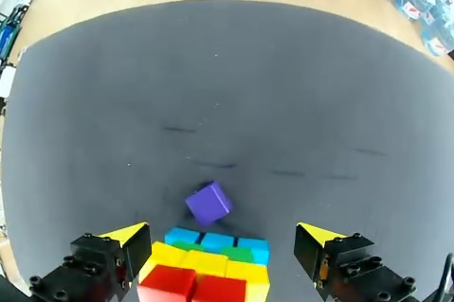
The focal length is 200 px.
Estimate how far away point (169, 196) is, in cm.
20.7
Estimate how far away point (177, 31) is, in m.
0.209
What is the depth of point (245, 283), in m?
0.109
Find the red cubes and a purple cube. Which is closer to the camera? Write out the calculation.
Red cubes: pixel (196, 301), depth ≈ 8.5 cm
Purple cube: pixel (209, 204), depth ≈ 17.2 cm
Compare the depths: 8.5 < 17.2
Closer: red cubes
